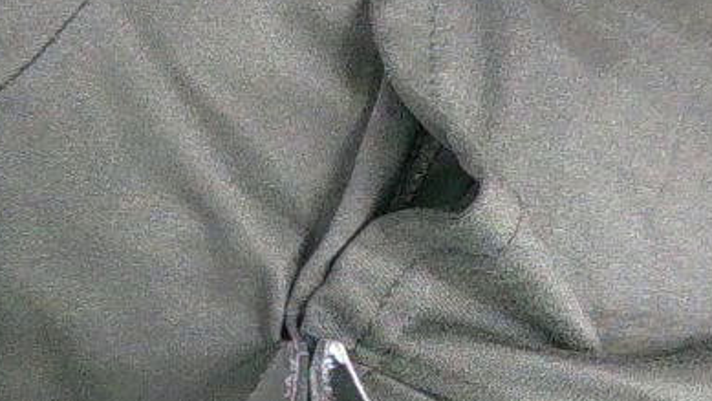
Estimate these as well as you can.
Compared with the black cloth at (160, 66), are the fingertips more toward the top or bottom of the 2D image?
bottom
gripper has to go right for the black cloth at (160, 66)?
no
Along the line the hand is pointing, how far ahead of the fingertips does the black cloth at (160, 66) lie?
39 millimetres
